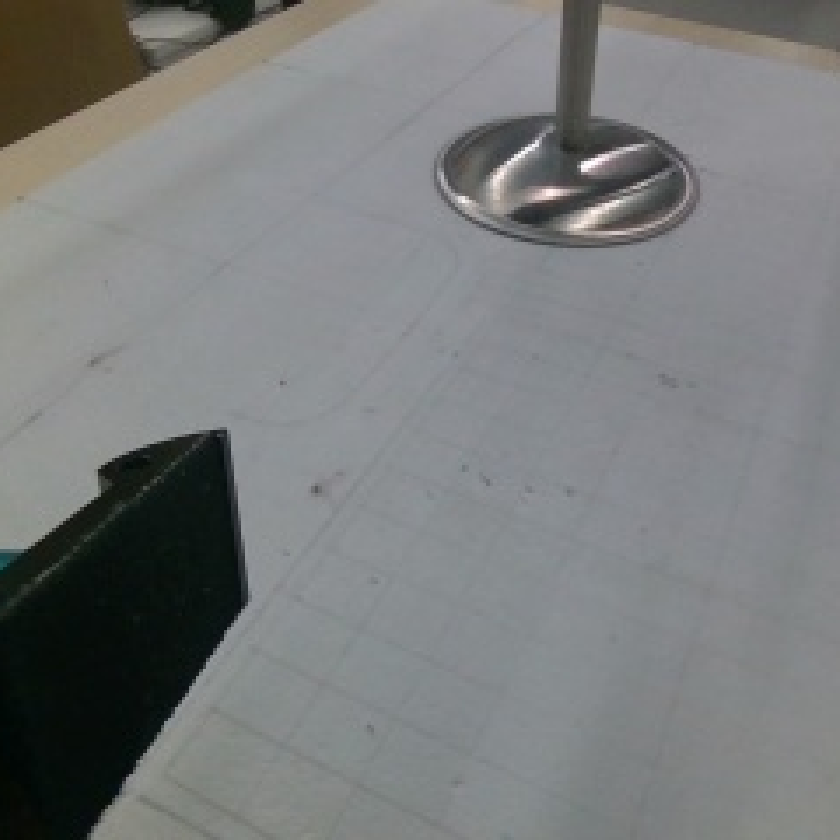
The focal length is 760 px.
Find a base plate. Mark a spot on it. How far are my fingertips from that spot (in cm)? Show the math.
Where the fingertips would meet: pixel (593, 468), depth ≈ 11.4 cm
Base plate: pixel (603, 194), depth ≈ 40.8 cm
Forward = object depth − fingertip depth = 40.8 − 11.4 = 29.4 cm
Right of the fingertips ≈ 3.0 cm
Down from the fingertips ≈ -12.8 cm
Total distance = √(forward² + right² + down²) = √(29.4² + 3.0² + (-12.8)²) = 32.2 cm
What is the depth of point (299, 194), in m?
0.402
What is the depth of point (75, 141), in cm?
45.4
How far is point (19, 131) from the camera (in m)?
1.480
